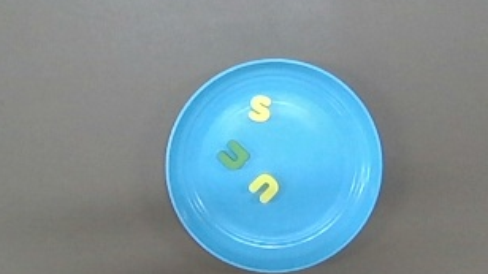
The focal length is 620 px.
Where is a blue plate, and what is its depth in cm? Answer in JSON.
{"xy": [274, 151], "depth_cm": 57.7}
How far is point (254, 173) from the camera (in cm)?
57.8
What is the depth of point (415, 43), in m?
0.573
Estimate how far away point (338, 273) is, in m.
0.592
